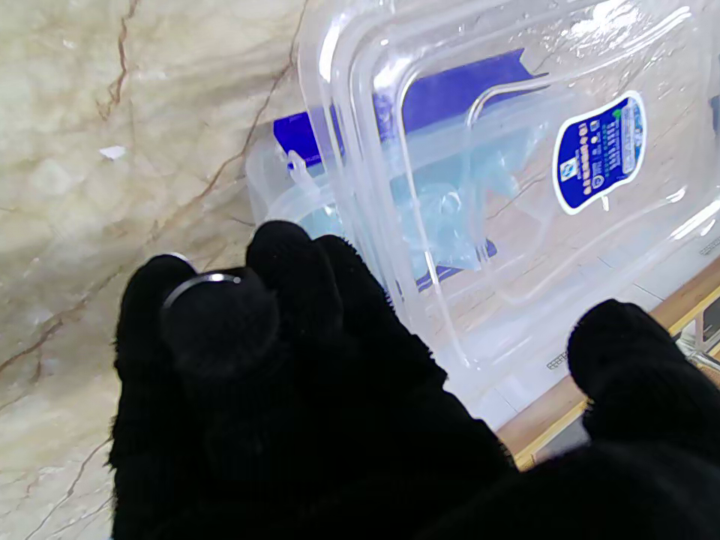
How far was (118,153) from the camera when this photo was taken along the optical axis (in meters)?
0.18

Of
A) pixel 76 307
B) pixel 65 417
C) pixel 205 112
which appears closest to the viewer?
pixel 205 112

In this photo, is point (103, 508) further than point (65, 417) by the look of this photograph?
Yes

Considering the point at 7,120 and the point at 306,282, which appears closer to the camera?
the point at 306,282

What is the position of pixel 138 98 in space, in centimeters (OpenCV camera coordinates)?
(-9.3, -7.2, 17.2)

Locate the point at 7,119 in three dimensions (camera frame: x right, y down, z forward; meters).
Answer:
(-0.133, -0.057, 0.154)

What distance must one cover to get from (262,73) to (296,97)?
0.02m

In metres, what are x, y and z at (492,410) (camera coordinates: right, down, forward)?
(0.166, 0.176, 0.511)

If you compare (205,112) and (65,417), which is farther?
(65,417)

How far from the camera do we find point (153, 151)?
189 millimetres

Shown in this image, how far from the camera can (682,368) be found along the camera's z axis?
3.10 inches

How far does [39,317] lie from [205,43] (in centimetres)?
16.2

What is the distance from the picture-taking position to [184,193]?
21.0cm

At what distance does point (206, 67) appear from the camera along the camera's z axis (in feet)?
0.58

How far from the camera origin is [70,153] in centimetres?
17.2

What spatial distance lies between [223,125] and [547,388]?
1.651 ft

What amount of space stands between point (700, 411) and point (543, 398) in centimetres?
49.8

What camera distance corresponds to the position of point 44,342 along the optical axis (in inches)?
8.79

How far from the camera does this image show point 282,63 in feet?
0.63

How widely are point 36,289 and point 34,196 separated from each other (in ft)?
0.17

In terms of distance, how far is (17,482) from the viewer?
0.28 metres

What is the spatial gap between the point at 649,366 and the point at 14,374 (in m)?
0.29

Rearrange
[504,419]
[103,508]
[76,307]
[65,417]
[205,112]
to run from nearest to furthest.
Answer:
[205,112]
[76,307]
[65,417]
[103,508]
[504,419]
